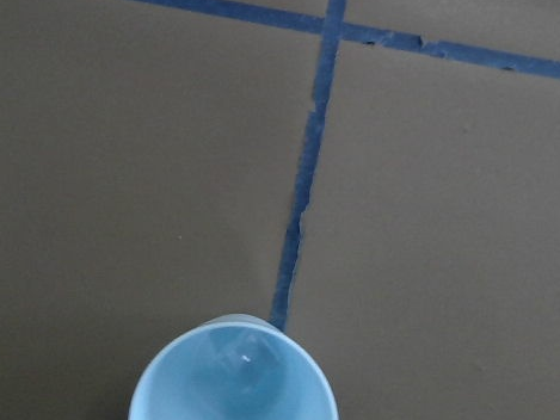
the spot at (x=257, y=111) distance from viewpoint: 293 mm
distance from the spot at (x=7, y=175) to the spot at (x=517, y=329): 280 mm
measured depth of the spot at (x=192, y=282): 289 mm
viewer distance to the spot at (x=7, y=175): 284 mm
distance from the spot at (x=143, y=69) to the spot at (x=129, y=233): 88 mm
distance from camera to the spot at (x=219, y=189): 291 mm
viewer distance to the spot at (x=517, y=329): 299 mm
